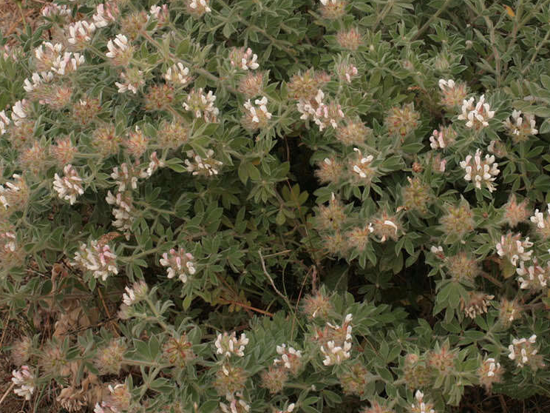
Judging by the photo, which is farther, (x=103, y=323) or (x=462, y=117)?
(x=103, y=323)

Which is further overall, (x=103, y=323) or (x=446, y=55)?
(x=103, y=323)

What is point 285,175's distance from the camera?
8.81 feet

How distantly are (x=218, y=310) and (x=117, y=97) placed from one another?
0.63m

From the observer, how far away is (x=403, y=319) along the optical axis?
8.81ft

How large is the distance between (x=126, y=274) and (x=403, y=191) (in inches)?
32.5

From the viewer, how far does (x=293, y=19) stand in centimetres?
287

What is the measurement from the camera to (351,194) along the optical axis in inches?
100

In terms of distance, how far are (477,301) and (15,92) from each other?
1.40m

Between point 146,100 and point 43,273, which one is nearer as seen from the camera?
point 146,100

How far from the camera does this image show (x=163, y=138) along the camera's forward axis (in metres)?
2.48

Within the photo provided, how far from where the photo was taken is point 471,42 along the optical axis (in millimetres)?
2732

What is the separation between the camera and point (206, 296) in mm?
2716

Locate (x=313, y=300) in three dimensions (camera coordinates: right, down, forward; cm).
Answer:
(9, 22, 256)

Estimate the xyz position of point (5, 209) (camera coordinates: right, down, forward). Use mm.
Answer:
(-619, 3, 2607)

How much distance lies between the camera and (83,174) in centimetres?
259

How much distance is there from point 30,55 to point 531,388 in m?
1.70

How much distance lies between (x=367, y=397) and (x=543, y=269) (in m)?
0.49

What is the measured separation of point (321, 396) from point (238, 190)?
554mm

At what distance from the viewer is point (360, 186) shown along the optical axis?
267cm

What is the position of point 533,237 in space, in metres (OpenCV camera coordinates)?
(0.60, 0.07, 2.54)
